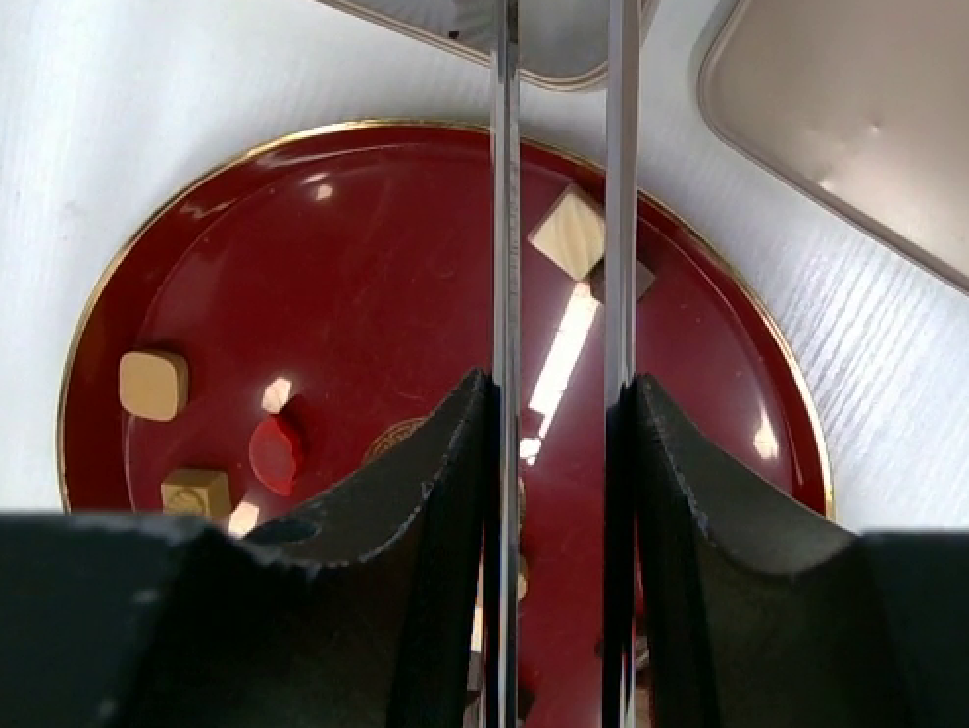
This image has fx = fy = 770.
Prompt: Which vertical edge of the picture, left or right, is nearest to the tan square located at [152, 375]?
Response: Left

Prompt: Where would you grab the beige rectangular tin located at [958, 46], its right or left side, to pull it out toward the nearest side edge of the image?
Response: Right

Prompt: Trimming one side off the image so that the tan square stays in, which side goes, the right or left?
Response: Right

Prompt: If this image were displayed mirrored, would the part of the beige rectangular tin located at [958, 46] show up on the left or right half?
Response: Left

